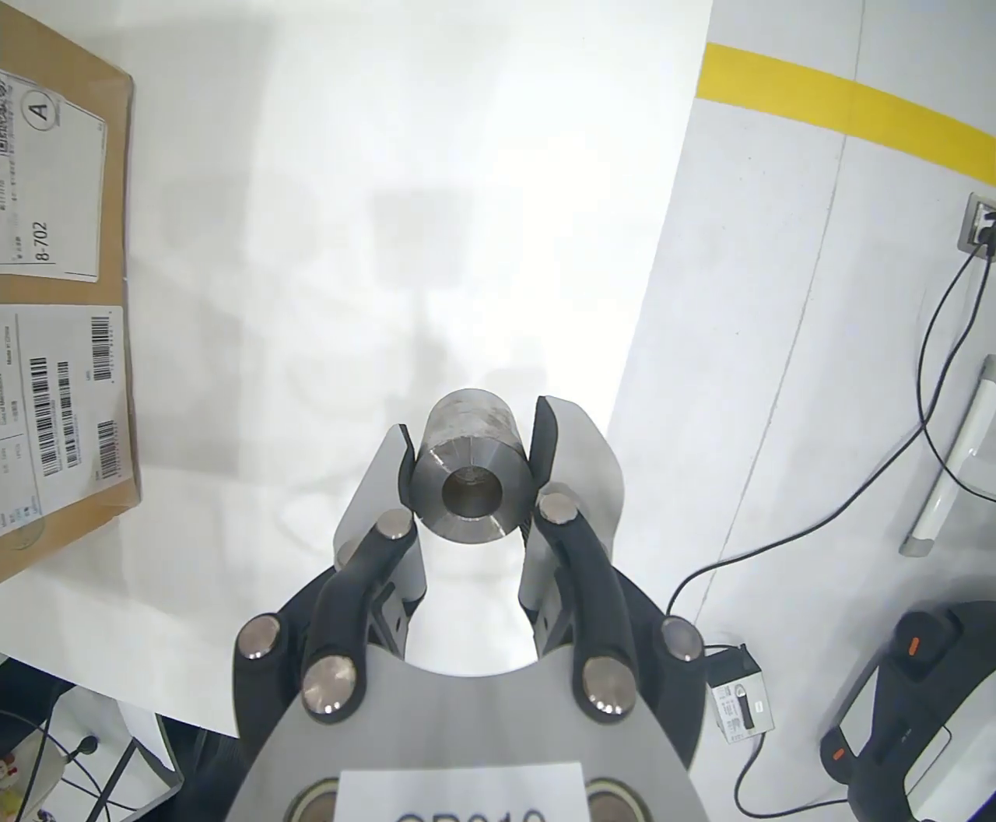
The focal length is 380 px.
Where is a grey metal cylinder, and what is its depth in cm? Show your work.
Pixel: (470, 464)
Endpoints: (418, 452), (533, 483)
Apparent size = √((533 − 418)² + (483 − 452)²) = 119 px
True size ≈ 3.1 cm
Distance from the camera = focal length × true size / apparent size = 380 × 3.1 / 119 = 9.9 cm
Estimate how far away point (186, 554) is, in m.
0.24
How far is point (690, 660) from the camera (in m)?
0.07
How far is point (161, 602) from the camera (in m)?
0.25
